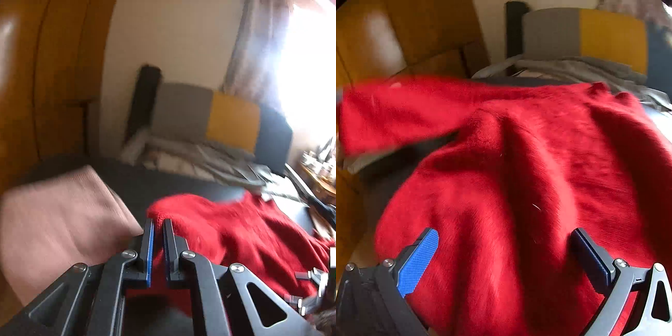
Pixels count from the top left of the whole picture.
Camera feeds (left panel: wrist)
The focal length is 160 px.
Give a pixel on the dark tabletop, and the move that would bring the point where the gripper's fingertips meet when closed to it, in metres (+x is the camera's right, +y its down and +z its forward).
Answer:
[161,181], offset (-0.016, 0.003, 0.441)

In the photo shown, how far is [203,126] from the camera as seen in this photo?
3.403 ft

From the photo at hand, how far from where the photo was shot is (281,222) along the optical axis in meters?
0.363

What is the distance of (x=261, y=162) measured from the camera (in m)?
1.054

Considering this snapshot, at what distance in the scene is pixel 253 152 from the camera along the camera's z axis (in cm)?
104.6

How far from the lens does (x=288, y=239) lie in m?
0.314

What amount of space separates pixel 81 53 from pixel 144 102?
1.973 feet

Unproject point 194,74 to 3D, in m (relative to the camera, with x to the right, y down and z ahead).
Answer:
(0.218, -0.755, 1.108)

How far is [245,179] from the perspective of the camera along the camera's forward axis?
0.856 m

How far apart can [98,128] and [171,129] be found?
720 millimetres

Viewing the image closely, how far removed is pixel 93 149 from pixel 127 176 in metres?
0.880

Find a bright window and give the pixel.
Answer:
(316, 72)

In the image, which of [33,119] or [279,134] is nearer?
[33,119]

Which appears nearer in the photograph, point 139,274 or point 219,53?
point 139,274

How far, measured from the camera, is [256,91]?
980 millimetres

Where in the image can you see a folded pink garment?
[57,219]

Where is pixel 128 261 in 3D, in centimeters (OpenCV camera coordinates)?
(-2.0, 4.8, 7.0)

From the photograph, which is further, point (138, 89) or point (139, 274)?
point (138, 89)

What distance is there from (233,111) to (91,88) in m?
1.071

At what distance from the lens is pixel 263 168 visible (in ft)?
3.120
